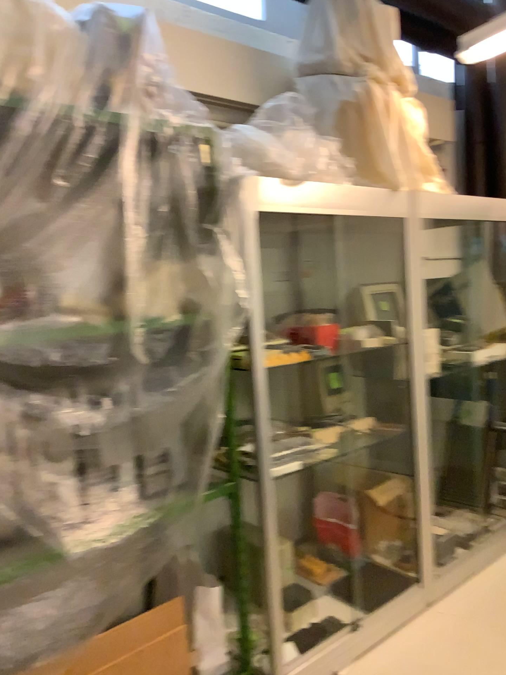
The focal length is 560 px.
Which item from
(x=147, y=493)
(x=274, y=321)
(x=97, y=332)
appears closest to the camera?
(x=97, y=332)

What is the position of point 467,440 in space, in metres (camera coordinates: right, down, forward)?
(1.36, 0.65, 3.58)

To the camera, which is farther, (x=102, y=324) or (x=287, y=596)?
(x=287, y=596)

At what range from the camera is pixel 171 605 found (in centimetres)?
198

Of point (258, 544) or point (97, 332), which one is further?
point (258, 544)

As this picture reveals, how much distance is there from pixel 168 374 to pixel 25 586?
0.73 meters

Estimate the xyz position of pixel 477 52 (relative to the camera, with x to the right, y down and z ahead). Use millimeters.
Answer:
(1327, -1683, 3309)

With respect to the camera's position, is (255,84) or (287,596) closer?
(287,596)

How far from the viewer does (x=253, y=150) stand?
210 cm

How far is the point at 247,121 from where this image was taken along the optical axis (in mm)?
2599

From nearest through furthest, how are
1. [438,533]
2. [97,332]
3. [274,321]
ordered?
[97,332], [274,321], [438,533]

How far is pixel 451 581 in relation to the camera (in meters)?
2.85

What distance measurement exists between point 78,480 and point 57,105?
3.85ft

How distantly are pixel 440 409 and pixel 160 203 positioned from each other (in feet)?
8.13

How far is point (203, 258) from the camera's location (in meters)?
2.04

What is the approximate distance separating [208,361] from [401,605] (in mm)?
1614

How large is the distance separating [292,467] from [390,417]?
1711 millimetres

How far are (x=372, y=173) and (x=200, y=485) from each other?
1.58 m

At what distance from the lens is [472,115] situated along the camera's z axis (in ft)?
13.4

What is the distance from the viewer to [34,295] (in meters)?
1.71

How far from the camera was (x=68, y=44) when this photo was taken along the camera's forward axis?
5.72 feet

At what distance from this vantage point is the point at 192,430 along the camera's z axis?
1.96 metres

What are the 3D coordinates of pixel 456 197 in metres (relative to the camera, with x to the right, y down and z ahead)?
(0.98, -0.67, 2.70)
